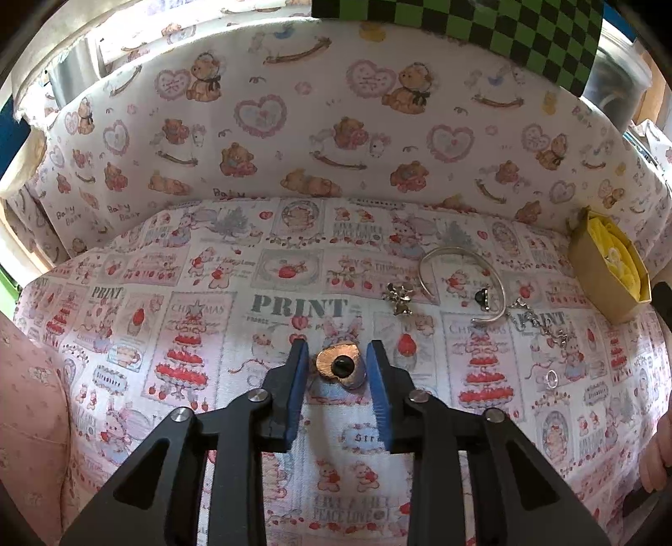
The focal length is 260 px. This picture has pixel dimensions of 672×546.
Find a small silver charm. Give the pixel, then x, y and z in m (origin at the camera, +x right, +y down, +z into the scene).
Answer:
(399, 298), at (0.038, 0.010, 0.148)

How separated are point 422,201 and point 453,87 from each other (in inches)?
3.92

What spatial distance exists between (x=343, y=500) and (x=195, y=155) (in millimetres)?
240

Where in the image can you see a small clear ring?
[552,379]

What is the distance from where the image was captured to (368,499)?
0.282 ft

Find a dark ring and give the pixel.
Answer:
[482, 297]

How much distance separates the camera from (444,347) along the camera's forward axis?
0.435 ft

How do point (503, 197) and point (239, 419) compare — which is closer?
point (239, 419)

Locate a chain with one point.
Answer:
(542, 327)

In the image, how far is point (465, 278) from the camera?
0.528 ft

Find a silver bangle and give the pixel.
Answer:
(461, 281)

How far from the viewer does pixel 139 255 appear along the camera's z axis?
0.174 meters

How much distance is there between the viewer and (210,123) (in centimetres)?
14.1

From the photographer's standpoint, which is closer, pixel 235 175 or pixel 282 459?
pixel 282 459

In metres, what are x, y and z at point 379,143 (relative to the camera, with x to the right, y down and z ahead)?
(0.031, -0.094, 0.158)

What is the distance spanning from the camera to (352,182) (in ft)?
0.615

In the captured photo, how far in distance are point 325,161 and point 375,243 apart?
0.228 feet

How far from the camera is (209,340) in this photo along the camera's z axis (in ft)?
0.425

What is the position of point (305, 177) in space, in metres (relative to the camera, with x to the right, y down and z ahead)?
(-0.022, -0.078, 0.184)

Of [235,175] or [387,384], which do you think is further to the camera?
[235,175]

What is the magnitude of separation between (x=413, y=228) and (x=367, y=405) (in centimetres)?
12.8

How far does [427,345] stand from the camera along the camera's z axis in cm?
13.3
